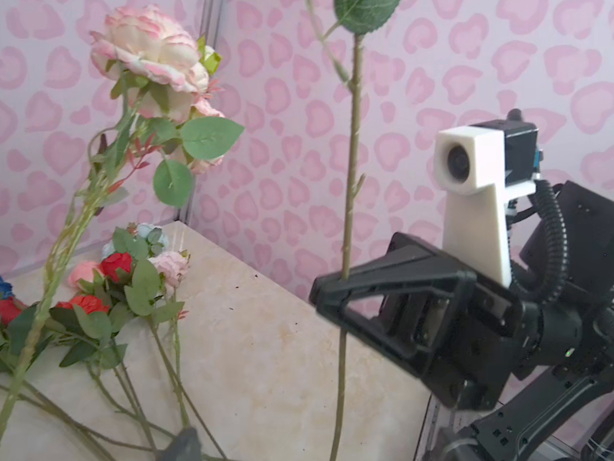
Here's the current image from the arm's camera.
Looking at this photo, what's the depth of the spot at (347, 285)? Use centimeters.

about 19.5 cm

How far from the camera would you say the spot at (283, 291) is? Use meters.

about 0.838 m

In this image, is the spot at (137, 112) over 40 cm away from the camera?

no

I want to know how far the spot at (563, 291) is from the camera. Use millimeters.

about 243 mm

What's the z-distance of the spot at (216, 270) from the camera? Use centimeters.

about 83.3 cm

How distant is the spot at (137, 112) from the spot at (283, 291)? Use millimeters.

about 616 mm

